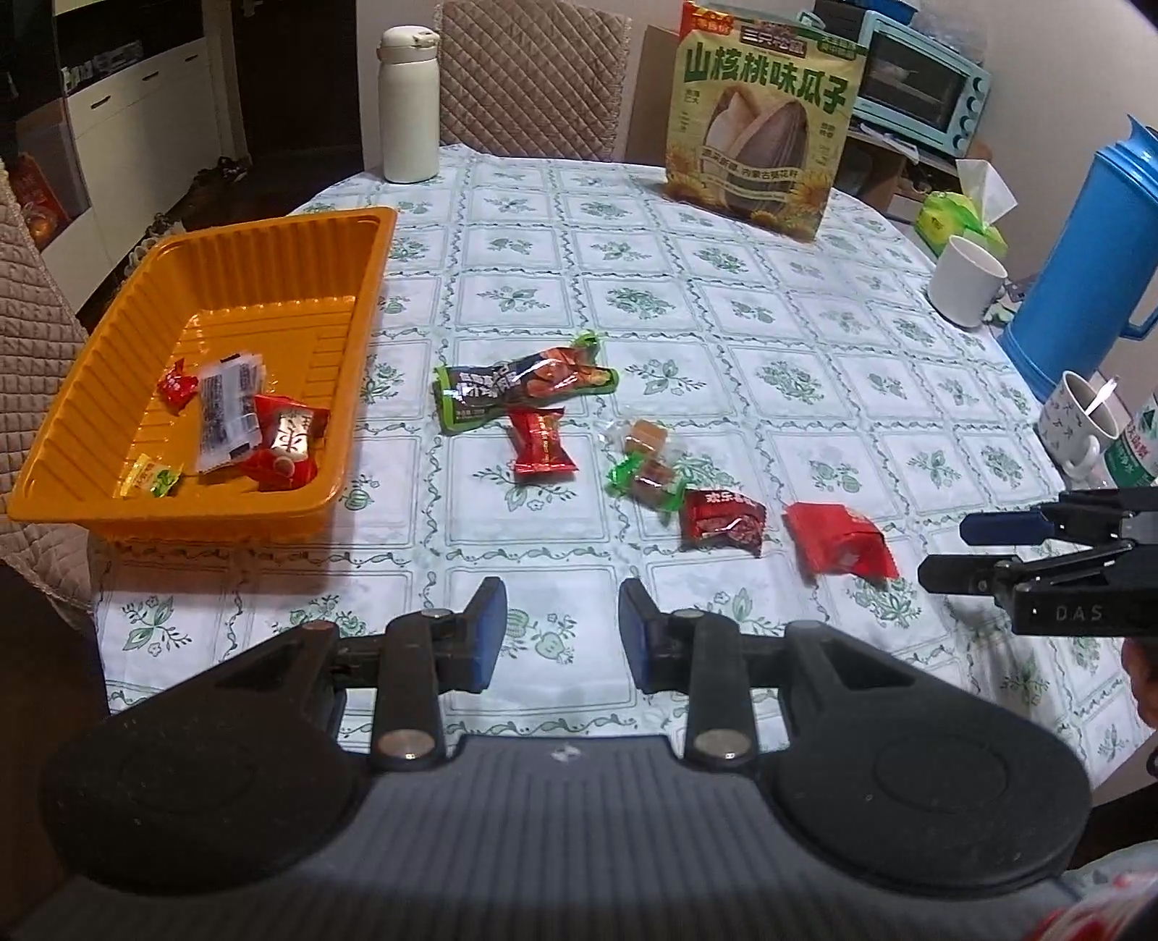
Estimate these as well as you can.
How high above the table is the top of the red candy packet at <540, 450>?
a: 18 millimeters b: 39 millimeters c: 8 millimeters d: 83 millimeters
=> a
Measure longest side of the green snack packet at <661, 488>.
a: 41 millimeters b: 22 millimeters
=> a
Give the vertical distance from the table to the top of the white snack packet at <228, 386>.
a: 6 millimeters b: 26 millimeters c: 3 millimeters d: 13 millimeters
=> b
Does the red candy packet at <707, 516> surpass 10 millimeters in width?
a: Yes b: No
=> a
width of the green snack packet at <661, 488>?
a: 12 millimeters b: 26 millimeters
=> b
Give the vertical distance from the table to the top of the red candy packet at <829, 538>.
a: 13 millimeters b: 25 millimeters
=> b
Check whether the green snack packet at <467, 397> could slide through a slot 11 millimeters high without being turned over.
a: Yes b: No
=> b
